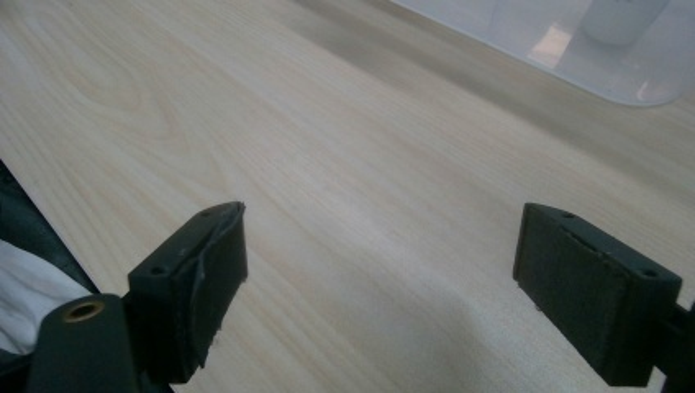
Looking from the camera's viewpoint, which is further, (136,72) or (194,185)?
(136,72)

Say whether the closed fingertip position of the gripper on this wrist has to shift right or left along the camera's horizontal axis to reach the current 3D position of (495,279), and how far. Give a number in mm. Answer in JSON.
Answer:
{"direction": "right", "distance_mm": 47}

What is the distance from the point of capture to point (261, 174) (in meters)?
0.160

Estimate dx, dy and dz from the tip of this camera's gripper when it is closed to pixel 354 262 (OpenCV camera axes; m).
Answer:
(-0.006, 0.019, 0.025)

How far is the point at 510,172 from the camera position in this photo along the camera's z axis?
0.154 metres

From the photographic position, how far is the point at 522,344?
12.1 centimetres

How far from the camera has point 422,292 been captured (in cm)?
13.1

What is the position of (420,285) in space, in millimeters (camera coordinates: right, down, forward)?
(27, 33, 132)

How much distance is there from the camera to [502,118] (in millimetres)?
169

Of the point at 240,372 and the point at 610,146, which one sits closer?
the point at 240,372

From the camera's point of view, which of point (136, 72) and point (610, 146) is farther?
point (136, 72)

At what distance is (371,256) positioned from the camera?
0.455ft

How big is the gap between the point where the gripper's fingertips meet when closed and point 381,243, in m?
0.032

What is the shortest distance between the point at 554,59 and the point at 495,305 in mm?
137

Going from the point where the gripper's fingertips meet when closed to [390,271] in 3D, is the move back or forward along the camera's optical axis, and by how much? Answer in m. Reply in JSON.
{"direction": "forward", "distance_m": 0.023}

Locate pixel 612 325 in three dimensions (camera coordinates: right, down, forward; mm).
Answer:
(50, 24, 66)

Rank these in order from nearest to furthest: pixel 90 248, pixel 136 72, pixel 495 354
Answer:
pixel 495 354
pixel 90 248
pixel 136 72

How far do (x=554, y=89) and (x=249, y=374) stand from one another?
0.186 m

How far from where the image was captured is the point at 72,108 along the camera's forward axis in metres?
0.187

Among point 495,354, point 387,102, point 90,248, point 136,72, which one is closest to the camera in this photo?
point 495,354

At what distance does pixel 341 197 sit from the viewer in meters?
0.152

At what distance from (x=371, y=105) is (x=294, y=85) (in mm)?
43

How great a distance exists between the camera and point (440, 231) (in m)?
0.142

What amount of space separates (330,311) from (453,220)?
6.1 centimetres

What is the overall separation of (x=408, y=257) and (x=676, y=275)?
0.083m

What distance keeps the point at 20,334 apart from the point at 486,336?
250mm

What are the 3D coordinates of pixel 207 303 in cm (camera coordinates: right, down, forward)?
(-2.8, 2.2, 7.2)
